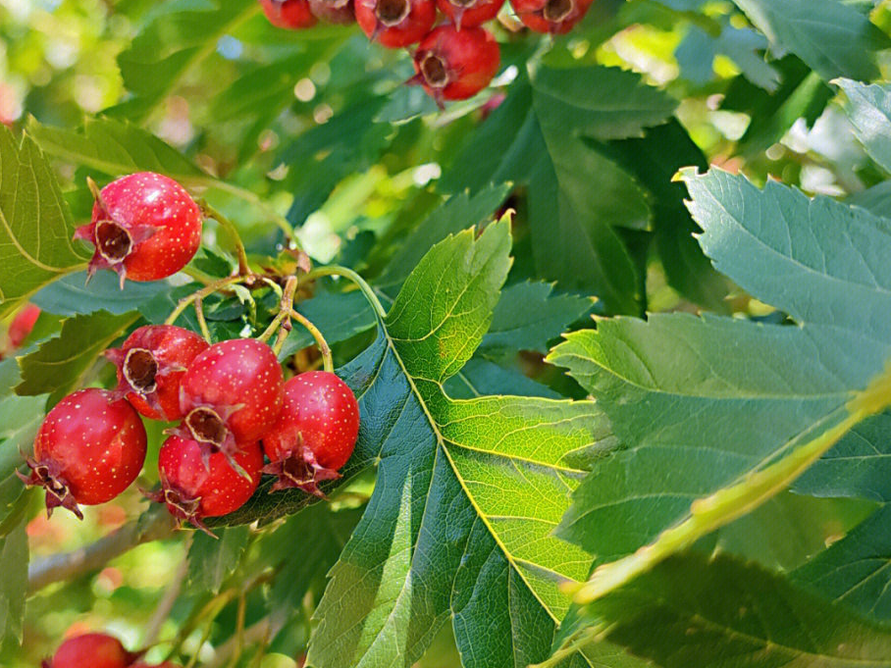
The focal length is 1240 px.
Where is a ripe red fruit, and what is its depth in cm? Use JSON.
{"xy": [87, 449], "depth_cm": 14.9}
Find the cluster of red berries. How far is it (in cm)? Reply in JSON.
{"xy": [187, 387], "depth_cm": 14.3}
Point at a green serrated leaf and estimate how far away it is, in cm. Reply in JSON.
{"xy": [7, 211], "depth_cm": 15.0}
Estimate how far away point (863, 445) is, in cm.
14.5
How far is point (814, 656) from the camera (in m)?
0.13
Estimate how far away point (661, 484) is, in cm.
12.2
